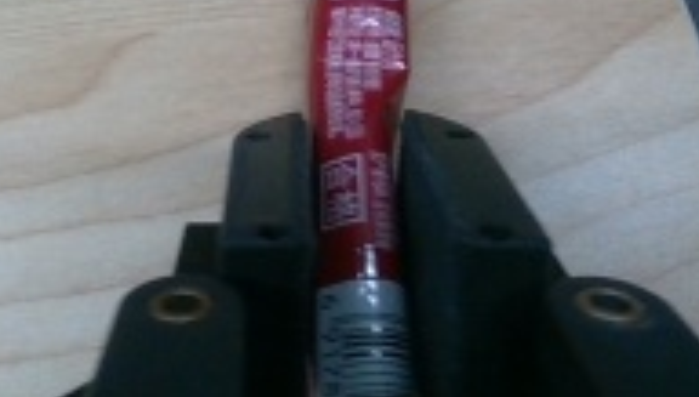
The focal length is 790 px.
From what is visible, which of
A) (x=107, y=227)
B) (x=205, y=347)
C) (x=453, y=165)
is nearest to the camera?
(x=205, y=347)

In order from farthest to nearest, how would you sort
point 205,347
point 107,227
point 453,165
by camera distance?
point 107,227 > point 453,165 > point 205,347

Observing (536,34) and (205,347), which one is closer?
(205,347)

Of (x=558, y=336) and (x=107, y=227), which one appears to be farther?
(x=107, y=227)

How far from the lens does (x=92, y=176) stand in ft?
0.41

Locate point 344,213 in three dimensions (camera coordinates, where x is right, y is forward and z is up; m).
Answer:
(-0.001, 0.090, -0.002)

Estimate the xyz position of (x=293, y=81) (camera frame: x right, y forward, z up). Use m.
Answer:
(-0.010, 0.130, 0.019)

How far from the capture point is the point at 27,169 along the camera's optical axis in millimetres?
125

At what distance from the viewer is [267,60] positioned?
132 millimetres

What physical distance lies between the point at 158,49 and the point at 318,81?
0.05 m

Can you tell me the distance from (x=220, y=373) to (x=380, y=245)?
0.097ft

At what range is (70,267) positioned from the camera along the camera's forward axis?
0.12 meters

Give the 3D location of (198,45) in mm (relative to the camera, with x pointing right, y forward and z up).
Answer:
(-26, 135, 27)

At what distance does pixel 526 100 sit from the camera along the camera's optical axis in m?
0.13

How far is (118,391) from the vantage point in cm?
6.0

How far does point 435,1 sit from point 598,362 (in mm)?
84

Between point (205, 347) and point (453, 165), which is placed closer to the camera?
point (205, 347)

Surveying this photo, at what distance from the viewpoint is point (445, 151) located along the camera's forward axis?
9.0 centimetres

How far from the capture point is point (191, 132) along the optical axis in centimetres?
12.7

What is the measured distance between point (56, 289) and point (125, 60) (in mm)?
42

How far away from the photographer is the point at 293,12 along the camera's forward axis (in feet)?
0.45

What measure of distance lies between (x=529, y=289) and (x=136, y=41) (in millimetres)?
89
